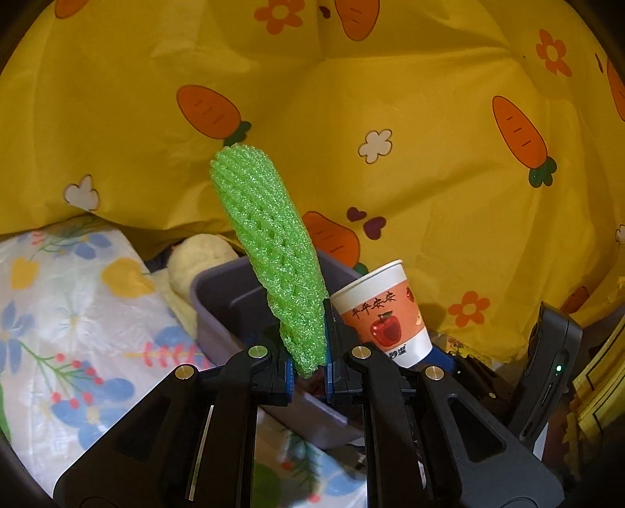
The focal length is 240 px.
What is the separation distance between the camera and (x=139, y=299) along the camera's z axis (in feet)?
0.74

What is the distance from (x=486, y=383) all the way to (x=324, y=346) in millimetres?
161

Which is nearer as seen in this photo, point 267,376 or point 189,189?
point 267,376

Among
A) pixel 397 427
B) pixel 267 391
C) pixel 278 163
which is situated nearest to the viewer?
pixel 397 427

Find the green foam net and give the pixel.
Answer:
[274, 250]

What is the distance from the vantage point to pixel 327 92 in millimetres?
394

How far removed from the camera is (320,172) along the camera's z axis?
1.443ft

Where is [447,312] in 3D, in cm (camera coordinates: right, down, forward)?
(27.0, 12.3, 39.9)

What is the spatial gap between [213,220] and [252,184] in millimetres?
413

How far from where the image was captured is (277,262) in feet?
0.30

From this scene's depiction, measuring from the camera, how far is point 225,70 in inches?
11.65

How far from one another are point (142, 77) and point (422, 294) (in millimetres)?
614

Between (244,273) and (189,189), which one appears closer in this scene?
(244,273)

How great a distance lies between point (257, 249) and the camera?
0.298ft

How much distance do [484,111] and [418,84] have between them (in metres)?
0.12

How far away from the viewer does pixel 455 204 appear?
0.34 metres

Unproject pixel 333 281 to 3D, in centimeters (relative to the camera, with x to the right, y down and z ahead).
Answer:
(3.7, 5.0, 36.9)

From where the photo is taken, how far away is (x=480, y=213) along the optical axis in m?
0.32
